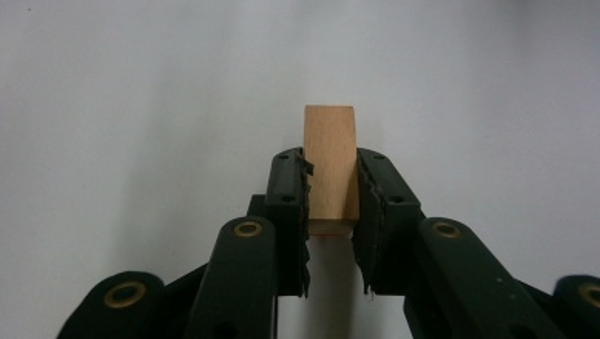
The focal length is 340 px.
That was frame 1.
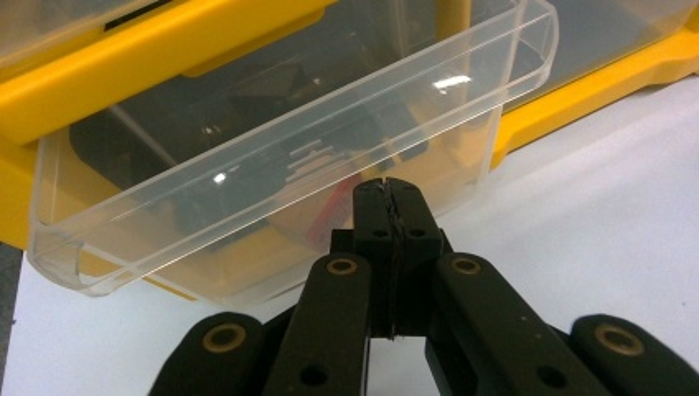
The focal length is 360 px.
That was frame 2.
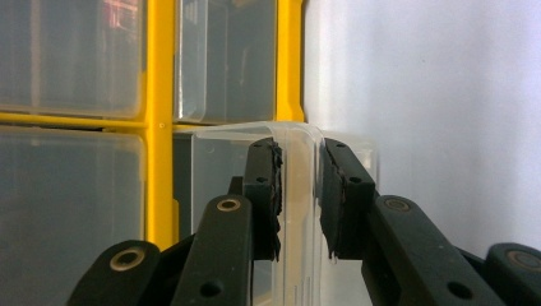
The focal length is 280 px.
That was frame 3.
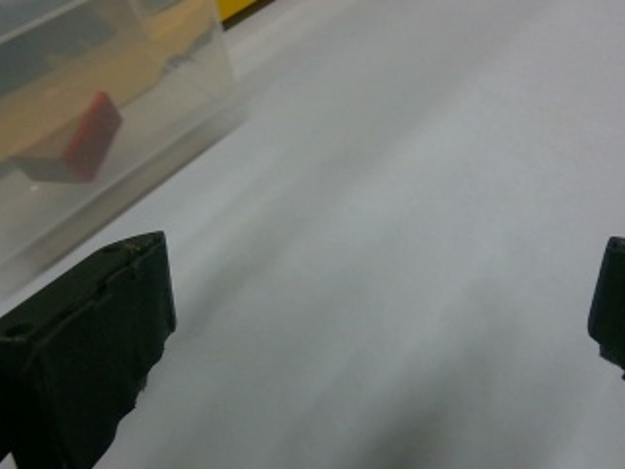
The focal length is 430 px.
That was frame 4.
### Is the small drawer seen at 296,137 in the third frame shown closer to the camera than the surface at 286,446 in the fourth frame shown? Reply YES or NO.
YES

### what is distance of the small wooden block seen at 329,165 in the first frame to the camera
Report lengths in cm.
8.2 cm

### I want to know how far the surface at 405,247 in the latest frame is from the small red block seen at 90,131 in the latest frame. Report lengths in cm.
12.1 cm

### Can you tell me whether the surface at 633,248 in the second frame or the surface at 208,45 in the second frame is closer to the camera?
the surface at 208,45 in the second frame

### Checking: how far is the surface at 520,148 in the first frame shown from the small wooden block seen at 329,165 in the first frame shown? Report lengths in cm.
8.6 cm

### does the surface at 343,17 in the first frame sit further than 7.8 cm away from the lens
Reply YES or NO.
YES

